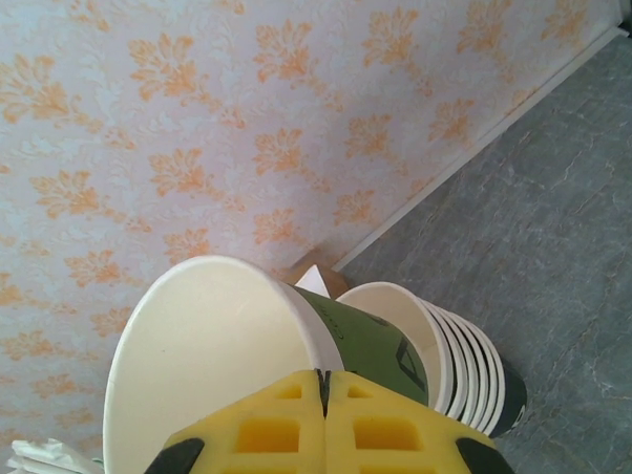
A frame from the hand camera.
What's the distance from my viewpoint to point [145, 336] in mm?
Answer:
139 mm
How far from the camera would you say point [271, 175] is in mm?
Answer:
414 mm
What depth would a depth sensor at the camera report for point [412, 319] in mm?
Answer:
210 mm
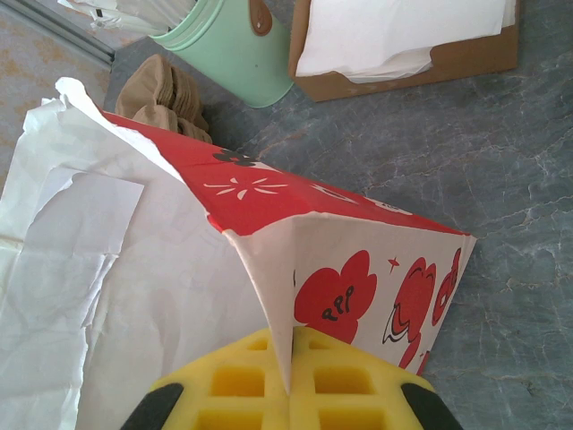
What's the distance from my viewpoint to point [25, 328] in mm?
Answer:
158 mm
How far from the camera would you say point [221, 154] is in mm?
Answer:
116 mm
What depth would a depth sensor at the camera report for point [465, 56] in mm?
Answer:
293 mm
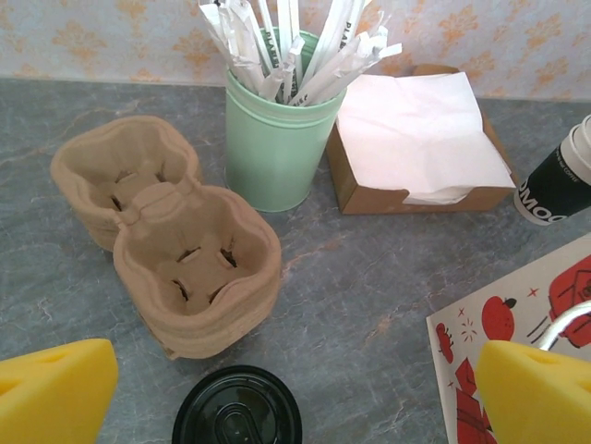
What's the distance from my viewpoint to point [504, 169] in mm?
Answer:
432 mm
How far from the camera would you say point [403, 371] is in mm?
Answer:
351 mm
What depth would a depth sensor at the camera report for point [372, 353] in mm?
Answer:
354 mm
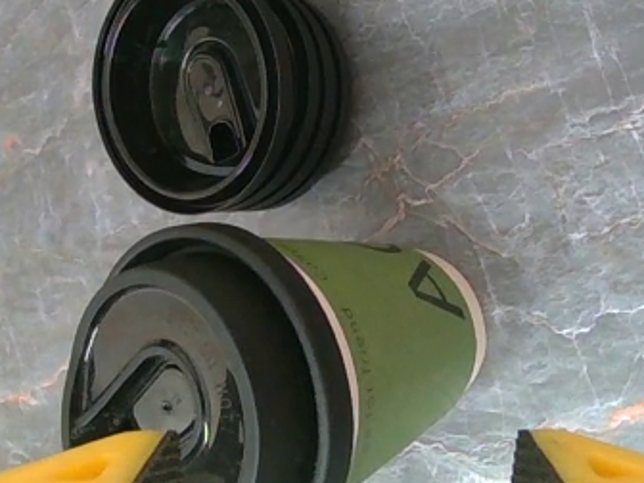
What's the distance from my viewpoint to point [23, 121] in mm?
Answer:
434 mm
How far from the camera would you say point [87, 253] is in mm?
Answer:
403 mm
What depth would a depth sensor at the camera report for point [635, 384] in mm?
Answer:
235 mm
